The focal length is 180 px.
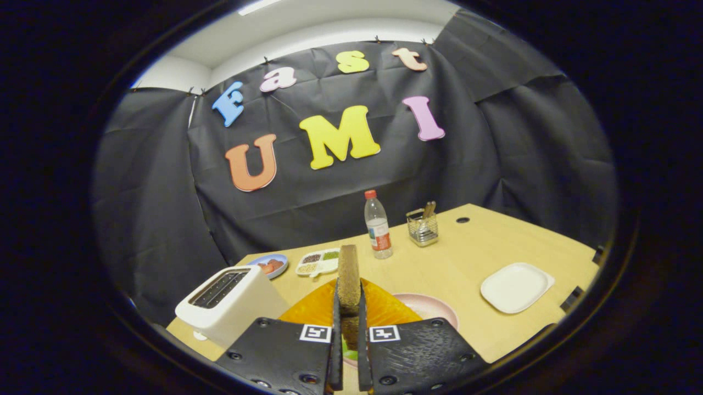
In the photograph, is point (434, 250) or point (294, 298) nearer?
point (294, 298)

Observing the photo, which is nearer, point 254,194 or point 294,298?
point 294,298

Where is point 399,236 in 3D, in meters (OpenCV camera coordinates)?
(0.162, 0.156, 0.644)

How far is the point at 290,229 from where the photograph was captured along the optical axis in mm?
863

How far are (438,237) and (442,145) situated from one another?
0.627 m

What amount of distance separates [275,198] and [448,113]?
1114 mm

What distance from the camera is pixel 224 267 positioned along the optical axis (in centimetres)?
70.9

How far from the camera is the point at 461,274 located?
0.318m

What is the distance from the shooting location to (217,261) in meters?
0.684

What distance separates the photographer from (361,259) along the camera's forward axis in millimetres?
546

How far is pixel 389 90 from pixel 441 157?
0.532 metres

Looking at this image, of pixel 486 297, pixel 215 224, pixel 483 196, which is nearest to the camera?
pixel 486 297

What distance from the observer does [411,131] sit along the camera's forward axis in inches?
32.71

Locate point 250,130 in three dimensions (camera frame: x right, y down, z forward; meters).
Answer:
(-0.599, -0.451, 0.793)

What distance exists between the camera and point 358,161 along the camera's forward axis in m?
0.862

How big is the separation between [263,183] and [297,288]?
0.643m

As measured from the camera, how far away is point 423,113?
0.815m
